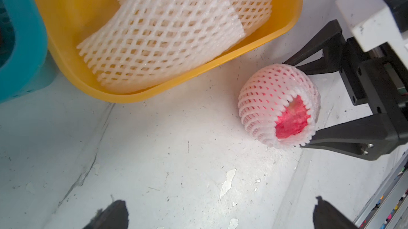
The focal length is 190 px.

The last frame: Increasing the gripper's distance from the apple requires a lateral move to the left.
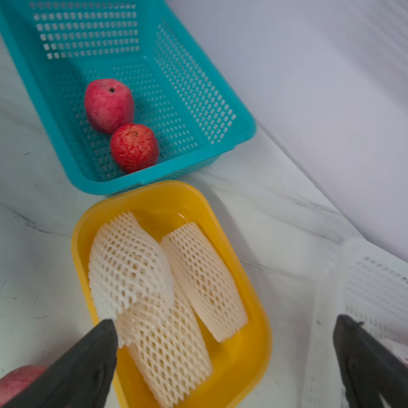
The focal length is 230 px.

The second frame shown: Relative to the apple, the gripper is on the right.
